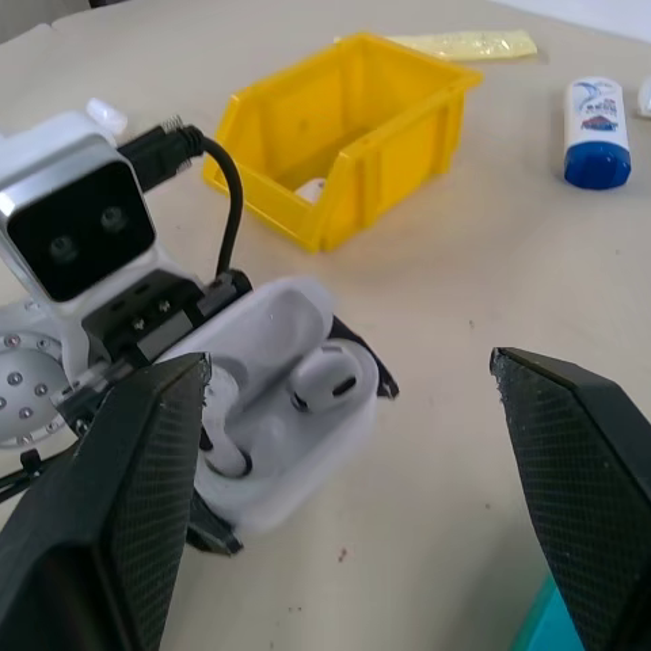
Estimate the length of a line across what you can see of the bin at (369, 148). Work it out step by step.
True span ≈ 12.9 cm
Edge pixels: (311, 57), (401, 199)
Span in pixels = √((401 - 311)² + (199 - 57)²) = 168 px
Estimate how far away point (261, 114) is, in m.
0.392
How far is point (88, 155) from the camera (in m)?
0.154
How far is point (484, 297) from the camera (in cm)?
34.9
